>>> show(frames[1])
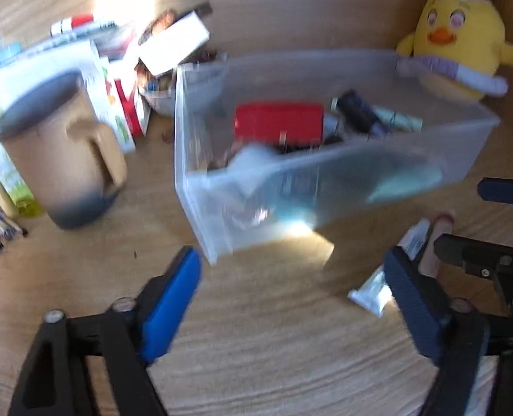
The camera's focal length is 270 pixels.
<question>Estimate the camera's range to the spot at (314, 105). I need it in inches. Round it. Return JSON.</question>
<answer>{"answer_in": 6}</answer>
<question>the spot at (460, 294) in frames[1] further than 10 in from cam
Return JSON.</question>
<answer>{"answer": false}</answer>
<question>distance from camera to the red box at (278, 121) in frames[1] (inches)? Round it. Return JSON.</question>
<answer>{"answer_in": 6}</answer>
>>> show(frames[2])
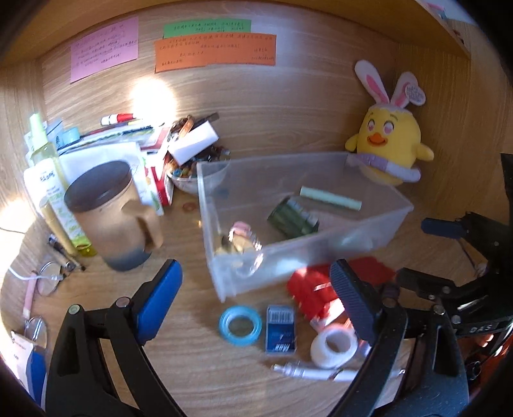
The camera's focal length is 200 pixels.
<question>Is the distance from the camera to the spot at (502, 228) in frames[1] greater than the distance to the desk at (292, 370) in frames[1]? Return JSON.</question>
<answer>{"answer": true}</answer>
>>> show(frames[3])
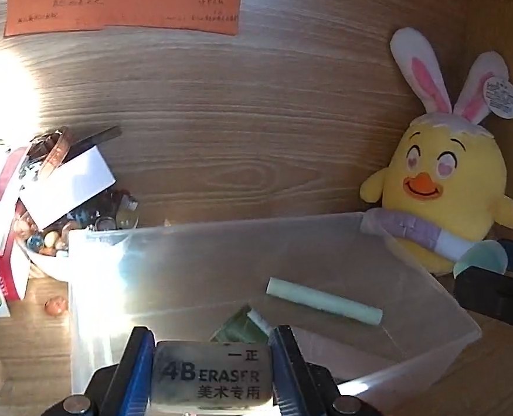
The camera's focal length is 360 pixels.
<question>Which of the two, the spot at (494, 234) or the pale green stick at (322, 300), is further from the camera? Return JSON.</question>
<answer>{"answer": "spot at (494, 234)"}</answer>
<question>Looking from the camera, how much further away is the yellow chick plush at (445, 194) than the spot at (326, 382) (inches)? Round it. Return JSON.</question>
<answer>{"answer_in": 10}</answer>
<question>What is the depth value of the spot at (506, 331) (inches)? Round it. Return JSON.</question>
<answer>{"answer_in": 13}</answer>
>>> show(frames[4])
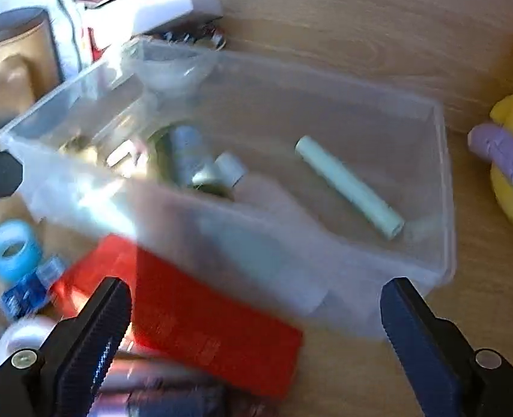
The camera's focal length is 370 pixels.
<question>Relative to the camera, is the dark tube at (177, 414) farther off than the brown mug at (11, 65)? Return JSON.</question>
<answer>{"answer": false}</answer>
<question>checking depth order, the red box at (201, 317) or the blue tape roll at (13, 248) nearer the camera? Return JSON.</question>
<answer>{"answer": "red box"}</answer>
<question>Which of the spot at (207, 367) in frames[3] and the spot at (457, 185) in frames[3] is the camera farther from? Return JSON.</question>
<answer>{"answer": "spot at (457, 185) in frames[3]"}</answer>
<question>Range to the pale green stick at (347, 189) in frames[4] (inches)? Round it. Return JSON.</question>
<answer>{"answer_in": 10}</answer>
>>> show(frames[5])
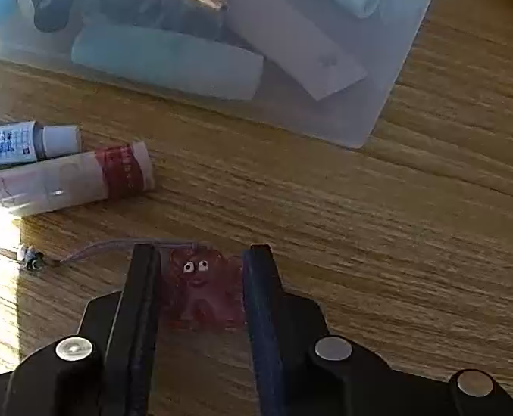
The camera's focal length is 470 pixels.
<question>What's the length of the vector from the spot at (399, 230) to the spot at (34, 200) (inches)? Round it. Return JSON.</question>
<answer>{"answer_in": 4}</answer>
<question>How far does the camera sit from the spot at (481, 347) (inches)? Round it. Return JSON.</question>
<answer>{"answer_in": 5}</answer>
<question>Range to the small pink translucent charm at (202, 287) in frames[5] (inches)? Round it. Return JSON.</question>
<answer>{"answer_in": 5}</answer>
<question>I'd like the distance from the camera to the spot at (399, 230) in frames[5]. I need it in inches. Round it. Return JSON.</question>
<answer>{"answer_in": 6}</answer>
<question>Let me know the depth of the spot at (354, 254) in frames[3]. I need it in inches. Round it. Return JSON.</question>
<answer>{"answer_in": 13}</answer>
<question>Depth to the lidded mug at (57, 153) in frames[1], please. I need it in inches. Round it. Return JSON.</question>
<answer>{"answer_in": 6}</answer>
